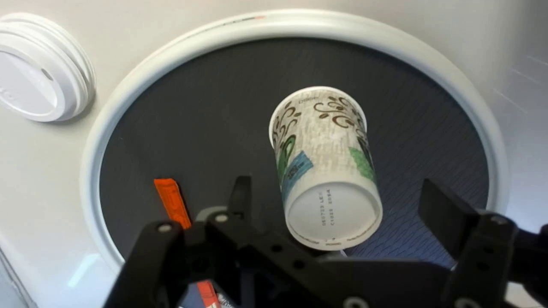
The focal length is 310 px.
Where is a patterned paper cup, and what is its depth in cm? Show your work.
Position in the image: (317, 127)
Edge pixels: (279, 177), (371, 159)
Size in the image = √((371 - 279)² + (177 - 159)²) = 94 px
Actual size ≈ 6.5 cm
Depth = focal length · actual size / size in the image = 310 · 6.5 / 94 = 21.4 cm
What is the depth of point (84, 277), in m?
0.43
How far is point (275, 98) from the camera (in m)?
0.28
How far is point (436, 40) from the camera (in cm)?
26.6
